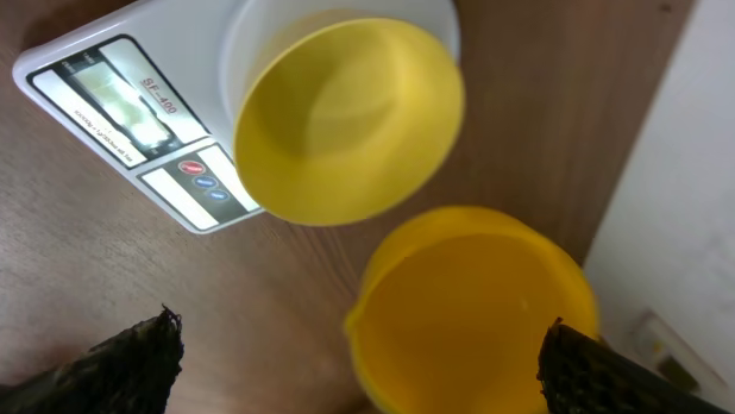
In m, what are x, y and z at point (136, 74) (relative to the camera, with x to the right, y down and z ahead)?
(-0.116, -0.067, 0.191)

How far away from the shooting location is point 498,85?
1.062ft

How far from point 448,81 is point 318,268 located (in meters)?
0.264

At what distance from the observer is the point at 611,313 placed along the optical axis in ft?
2.460

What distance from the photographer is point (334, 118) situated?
0.233 metres

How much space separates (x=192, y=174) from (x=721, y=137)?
0.495 metres

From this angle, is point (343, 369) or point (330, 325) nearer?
point (330, 325)

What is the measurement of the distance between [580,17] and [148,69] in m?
0.316

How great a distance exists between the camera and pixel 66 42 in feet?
0.573

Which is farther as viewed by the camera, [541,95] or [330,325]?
[330,325]

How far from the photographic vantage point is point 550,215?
538mm

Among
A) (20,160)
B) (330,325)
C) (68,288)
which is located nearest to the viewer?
(20,160)

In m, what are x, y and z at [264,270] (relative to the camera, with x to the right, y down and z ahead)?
(-0.100, 0.062, 0.374)

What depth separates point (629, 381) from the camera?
0.225ft

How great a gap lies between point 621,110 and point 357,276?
13.71 inches

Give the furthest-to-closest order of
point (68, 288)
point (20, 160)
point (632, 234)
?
point (632, 234) > point (68, 288) > point (20, 160)

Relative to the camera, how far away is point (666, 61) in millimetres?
393

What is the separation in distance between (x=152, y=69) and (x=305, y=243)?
210mm

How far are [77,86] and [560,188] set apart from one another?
49.8 cm

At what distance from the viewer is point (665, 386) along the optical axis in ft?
0.213

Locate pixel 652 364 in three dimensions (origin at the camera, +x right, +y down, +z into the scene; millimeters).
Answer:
(512, 283, 689)

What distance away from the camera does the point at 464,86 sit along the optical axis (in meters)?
0.310

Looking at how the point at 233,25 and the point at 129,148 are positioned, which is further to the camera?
the point at 129,148
